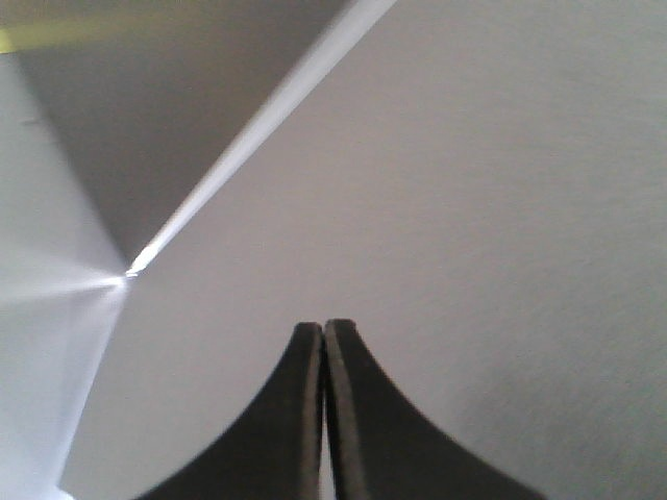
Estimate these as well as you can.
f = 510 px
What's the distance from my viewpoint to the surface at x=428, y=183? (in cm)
~38.0 centimetres.

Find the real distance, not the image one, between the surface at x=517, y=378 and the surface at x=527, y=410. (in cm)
~1.7 centimetres.

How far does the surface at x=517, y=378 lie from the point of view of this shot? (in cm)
~26.9 centimetres.

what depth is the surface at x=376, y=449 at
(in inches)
~2.6 inches.

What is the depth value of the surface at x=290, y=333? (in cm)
~43.6 centimetres.

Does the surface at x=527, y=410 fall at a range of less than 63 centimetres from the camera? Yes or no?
Yes.

